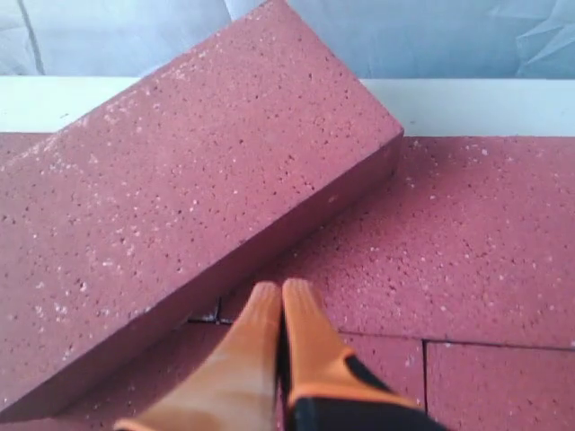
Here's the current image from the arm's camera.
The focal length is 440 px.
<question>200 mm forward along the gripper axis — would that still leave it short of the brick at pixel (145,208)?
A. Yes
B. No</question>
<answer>B.</answer>
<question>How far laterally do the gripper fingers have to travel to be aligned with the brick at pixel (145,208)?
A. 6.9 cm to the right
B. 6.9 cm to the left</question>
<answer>B.</answer>
